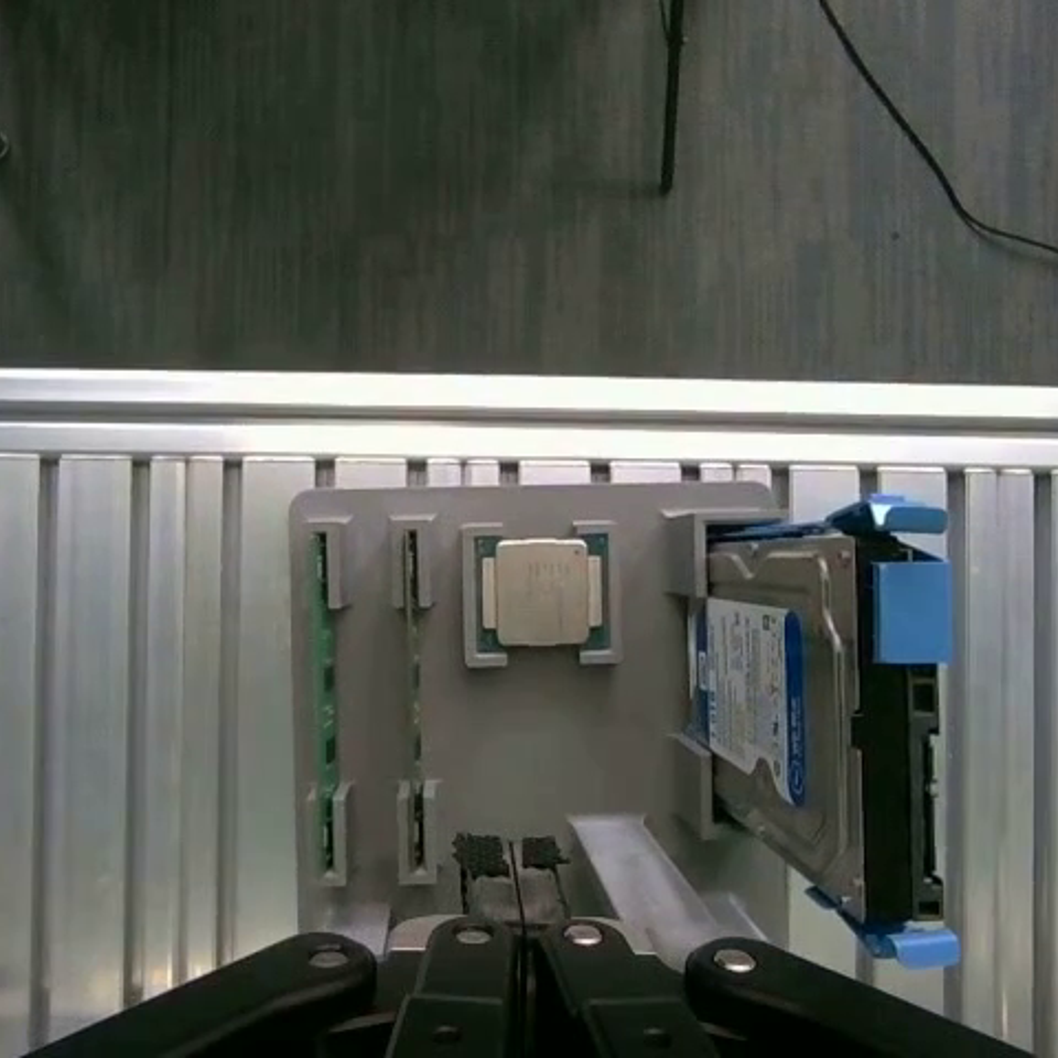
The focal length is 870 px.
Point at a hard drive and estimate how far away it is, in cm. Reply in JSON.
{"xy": [816, 715], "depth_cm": 24.4}
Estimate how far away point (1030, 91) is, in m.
1.287
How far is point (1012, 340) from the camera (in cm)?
126.8
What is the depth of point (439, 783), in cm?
36.4
